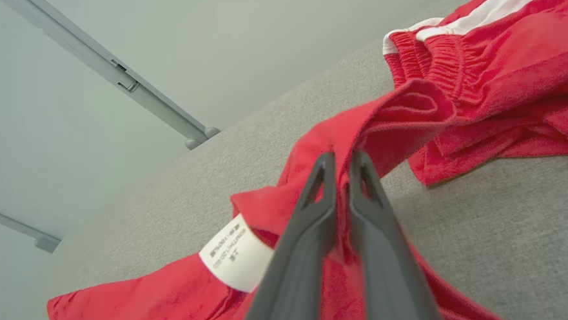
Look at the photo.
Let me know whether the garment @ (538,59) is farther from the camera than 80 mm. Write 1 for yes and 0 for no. 1
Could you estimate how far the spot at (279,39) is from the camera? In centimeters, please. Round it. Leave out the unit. 62
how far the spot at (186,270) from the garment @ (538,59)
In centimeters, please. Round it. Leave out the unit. 27
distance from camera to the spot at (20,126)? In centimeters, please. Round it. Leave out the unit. 85
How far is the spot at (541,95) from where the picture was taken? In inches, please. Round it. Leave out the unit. 5
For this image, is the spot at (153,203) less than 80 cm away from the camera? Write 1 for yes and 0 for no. 1
